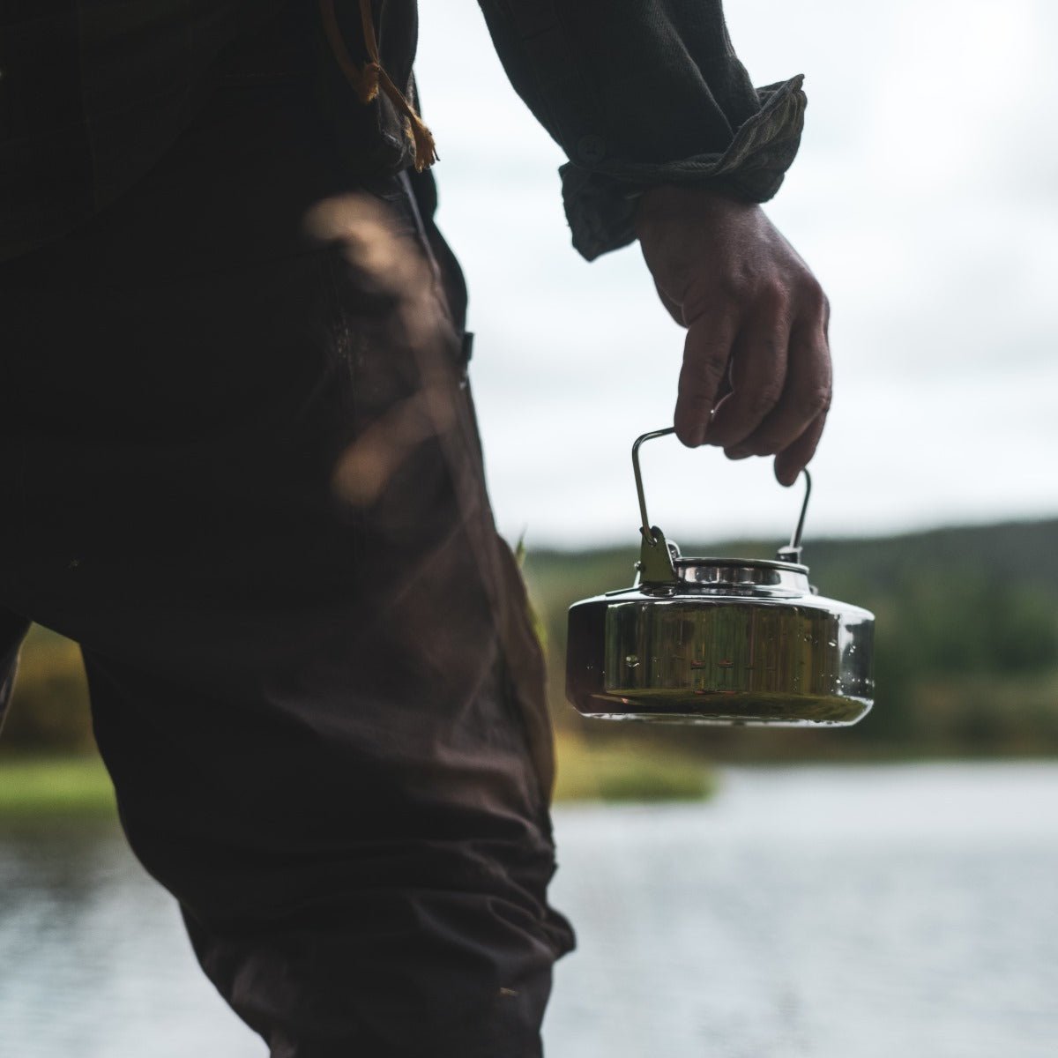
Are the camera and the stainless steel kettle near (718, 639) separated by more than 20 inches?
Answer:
yep
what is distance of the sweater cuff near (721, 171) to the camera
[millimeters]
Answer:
Roughly 1077 millimeters from the viewpoint.
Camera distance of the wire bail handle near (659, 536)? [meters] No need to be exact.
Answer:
The depth is 1.06 meters.
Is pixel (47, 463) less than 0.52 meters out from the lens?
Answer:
nope
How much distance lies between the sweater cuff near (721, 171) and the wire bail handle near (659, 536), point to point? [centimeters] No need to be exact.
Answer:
Best guess: 19 centimeters.
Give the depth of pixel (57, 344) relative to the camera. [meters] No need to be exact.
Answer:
It's 1.01 meters away.
